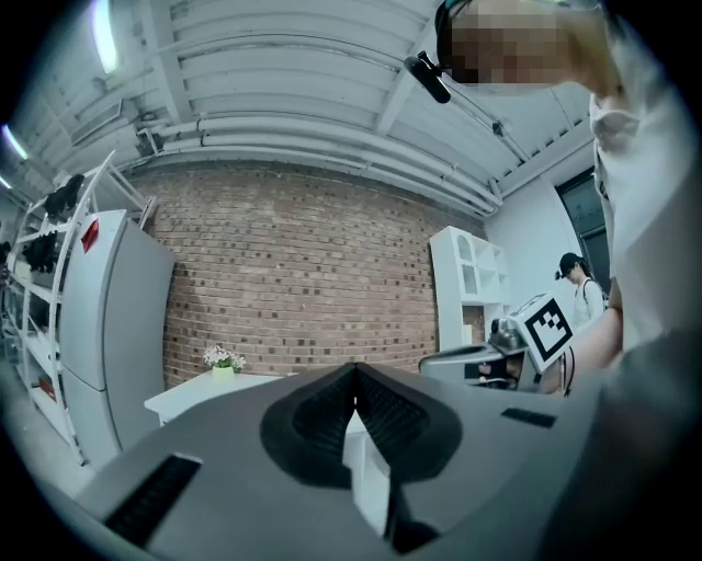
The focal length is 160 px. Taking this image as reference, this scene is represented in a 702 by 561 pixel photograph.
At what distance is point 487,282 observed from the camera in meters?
1.306

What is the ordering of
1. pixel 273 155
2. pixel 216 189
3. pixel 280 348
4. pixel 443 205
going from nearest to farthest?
pixel 280 348 → pixel 216 189 → pixel 273 155 → pixel 443 205

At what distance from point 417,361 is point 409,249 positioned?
0.986 meters

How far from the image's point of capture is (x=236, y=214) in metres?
1.095

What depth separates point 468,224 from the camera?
6.207 ft

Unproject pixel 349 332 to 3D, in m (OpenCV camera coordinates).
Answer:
(-0.011, 0.367, 1.144)

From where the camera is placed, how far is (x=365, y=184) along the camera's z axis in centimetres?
151.8

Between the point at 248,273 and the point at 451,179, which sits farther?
the point at 451,179

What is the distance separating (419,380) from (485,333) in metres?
2.005

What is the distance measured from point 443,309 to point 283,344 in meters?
1.255

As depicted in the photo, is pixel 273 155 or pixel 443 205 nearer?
pixel 273 155

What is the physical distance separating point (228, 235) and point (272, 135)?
904 millimetres

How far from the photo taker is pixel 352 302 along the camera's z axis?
3.941 feet

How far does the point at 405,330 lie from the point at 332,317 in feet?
1.961

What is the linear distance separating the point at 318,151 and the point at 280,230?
81.1 centimetres

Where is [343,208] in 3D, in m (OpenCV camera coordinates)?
(-0.062, -0.633, 1.370)

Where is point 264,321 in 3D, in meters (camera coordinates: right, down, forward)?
(-0.567, 0.268, 1.004)

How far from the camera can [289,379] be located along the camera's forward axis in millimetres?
84

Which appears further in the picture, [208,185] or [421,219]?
[421,219]

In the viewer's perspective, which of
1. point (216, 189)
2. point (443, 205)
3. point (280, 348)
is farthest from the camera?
point (443, 205)

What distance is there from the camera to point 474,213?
1.963 m

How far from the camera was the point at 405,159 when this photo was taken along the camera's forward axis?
1349 mm

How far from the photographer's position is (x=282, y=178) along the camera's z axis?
1278 millimetres
